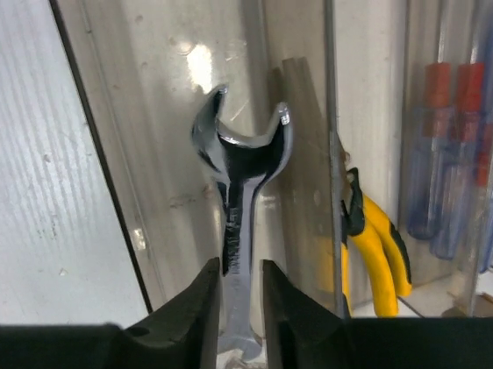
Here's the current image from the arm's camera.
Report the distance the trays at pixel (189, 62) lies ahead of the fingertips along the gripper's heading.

2.7 in ahead.

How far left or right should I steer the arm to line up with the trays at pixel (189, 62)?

Roughly 0.9 in left for the trays at pixel (189, 62).

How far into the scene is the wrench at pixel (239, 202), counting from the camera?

About 4.7 in from the camera.

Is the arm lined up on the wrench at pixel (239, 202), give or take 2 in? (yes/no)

Yes

